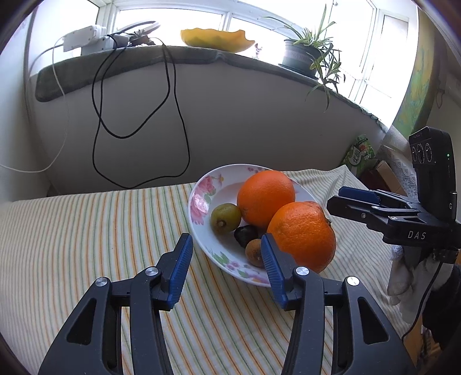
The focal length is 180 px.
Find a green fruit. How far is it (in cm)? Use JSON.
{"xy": [225, 218], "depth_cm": 18.0}
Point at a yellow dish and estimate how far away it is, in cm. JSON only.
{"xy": [216, 40], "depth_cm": 29.0}
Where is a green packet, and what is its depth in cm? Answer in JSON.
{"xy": [360, 153], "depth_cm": 64.9}
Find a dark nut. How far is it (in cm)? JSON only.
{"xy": [245, 235], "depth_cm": 18.4}
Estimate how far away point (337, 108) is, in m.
0.510
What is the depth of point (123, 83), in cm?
26.1
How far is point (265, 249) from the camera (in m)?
0.101
